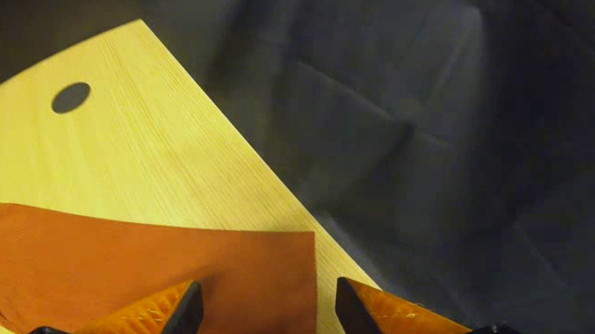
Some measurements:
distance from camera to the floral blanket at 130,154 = Floral blanket not visible.
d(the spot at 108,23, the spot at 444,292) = 94.3 cm.
